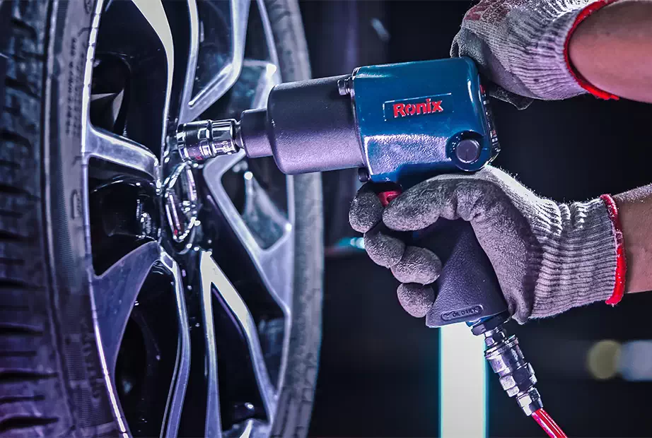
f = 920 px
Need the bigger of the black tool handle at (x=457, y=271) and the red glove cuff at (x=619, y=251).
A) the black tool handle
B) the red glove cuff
A) the black tool handle

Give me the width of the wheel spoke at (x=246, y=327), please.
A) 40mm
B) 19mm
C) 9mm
A) 40mm

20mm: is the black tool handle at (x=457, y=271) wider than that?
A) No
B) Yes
B) Yes

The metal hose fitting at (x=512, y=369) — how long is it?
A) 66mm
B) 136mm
A) 66mm

